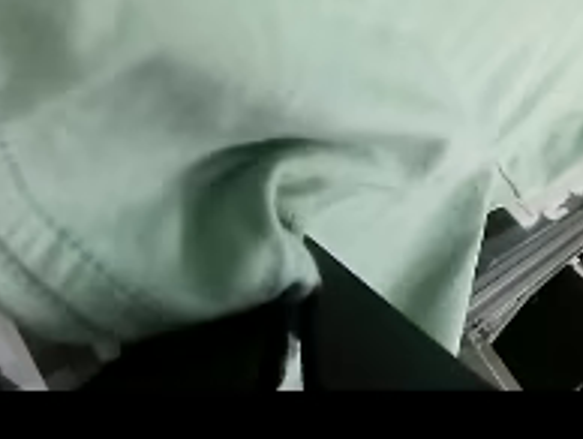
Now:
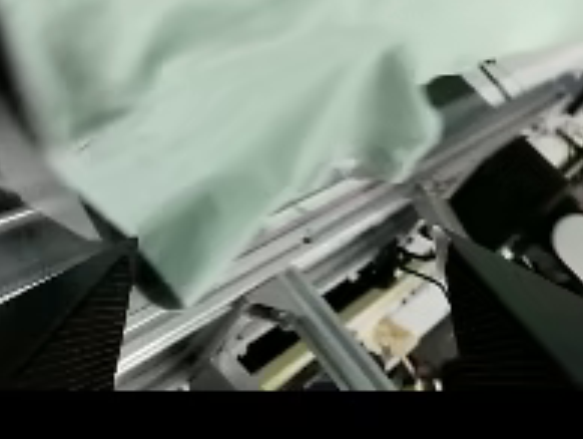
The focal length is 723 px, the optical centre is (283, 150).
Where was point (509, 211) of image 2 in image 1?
[565, 357]
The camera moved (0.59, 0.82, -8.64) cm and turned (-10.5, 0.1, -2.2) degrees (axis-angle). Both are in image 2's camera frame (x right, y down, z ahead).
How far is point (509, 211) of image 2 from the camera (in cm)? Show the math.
In image 1: (565, 357)
Lens distortion: small
With the camera's turn undone = (565, 357) rotated by (10.5, -0.1, 2.2) degrees = (548, 229)
Parallax in x = 548 - 509 = 39 px
Pixels from centre = 548 - 283 = 265 px
Depth = (focal length × move right - pixels from centre × move ahead) / parallax = (723 × 0.59 - 265 × (-8.64)) / 39 = (426.57 - (-2289.6)) / 39 = 2716.17 / 39 = 69.6 cm
